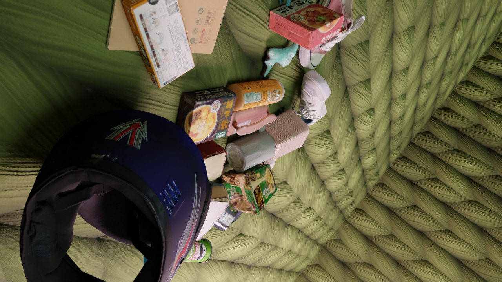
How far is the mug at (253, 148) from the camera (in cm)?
91.0
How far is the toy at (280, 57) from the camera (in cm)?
81.9
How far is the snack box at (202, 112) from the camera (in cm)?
74.4
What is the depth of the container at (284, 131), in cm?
97.9
